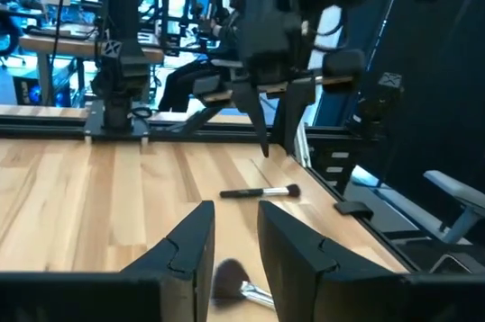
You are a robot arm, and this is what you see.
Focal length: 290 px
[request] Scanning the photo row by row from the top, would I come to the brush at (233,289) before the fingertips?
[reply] No.
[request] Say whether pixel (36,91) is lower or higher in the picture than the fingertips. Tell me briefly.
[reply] In the picture, pixel (36,91) appears higher than the fingertips.
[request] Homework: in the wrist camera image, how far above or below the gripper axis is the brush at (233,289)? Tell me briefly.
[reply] Should be 0.166 metres down.
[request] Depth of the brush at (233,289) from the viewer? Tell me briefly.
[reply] Close to 0.297 metres.
